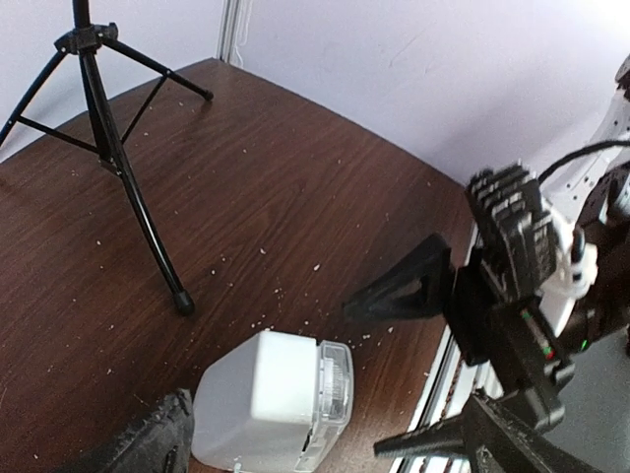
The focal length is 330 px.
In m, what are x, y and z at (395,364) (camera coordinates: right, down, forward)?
(0.080, 0.133, 0.353)

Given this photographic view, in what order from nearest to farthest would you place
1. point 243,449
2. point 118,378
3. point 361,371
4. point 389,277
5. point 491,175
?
point 491,175 < point 243,449 < point 389,277 < point 118,378 < point 361,371

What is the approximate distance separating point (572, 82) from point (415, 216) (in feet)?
1.31

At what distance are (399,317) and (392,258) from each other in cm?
23.5

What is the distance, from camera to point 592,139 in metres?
0.42

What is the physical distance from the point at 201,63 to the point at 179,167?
39.4cm

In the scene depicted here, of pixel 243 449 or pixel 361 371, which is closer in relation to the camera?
pixel 243 449

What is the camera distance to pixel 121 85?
520 millimetres

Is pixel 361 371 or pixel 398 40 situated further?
pixel 398 40

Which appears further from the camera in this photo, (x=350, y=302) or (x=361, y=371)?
(x=361, y=371)

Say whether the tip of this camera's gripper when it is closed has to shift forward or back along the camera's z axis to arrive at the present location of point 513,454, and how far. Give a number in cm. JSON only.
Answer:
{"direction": "back", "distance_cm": 3.4}

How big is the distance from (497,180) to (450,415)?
0.32 metres

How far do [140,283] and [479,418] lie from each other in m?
0.35

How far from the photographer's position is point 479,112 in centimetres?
56.7

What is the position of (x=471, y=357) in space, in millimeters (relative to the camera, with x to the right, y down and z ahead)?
(95, 72, 193)

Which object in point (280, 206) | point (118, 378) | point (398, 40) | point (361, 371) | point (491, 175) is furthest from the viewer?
point (398, 40)

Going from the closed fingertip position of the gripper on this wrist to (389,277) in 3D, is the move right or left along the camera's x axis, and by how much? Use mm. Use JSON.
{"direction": "right", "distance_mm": 39}

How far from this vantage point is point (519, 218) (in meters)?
0.10

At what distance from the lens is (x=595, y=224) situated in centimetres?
17.6

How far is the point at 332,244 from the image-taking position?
435mm

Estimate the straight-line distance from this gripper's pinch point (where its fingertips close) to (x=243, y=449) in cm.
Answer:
9.9

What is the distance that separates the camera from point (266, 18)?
643 mm

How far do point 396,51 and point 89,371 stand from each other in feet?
2.33

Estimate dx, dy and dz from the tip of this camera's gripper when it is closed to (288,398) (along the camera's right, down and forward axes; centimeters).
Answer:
(-1.5, 0.6, 2.5)

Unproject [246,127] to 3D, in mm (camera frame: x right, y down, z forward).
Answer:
(-136, -208, 545)

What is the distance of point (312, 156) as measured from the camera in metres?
0.54

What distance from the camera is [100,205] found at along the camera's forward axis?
0.37 metres
